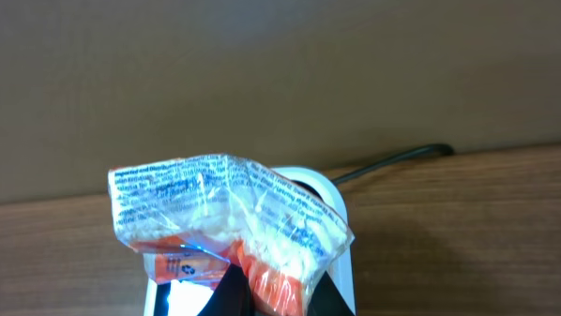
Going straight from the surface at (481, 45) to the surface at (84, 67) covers 0.216m.
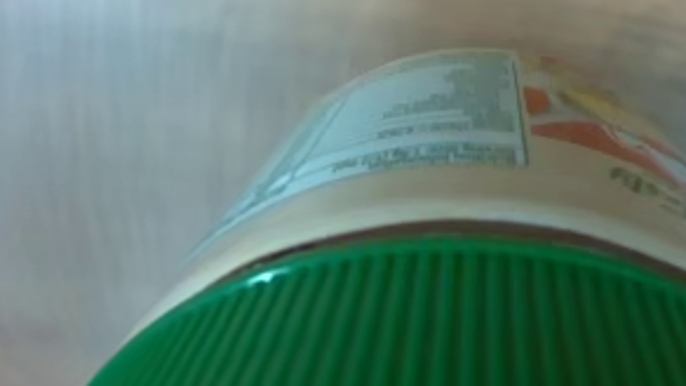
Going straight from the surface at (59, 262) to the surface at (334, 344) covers 0.115m.
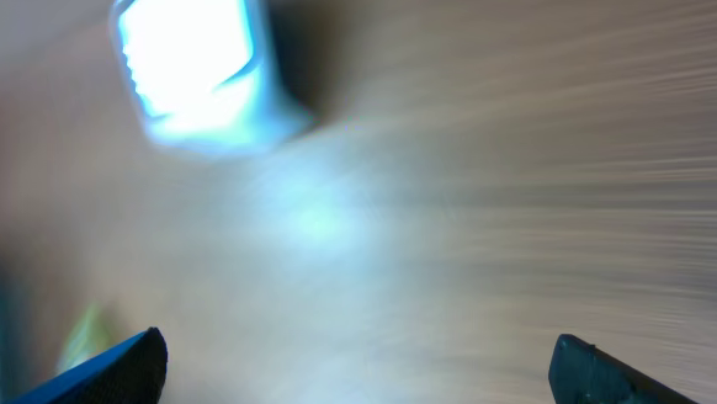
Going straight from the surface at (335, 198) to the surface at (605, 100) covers 0.181m.
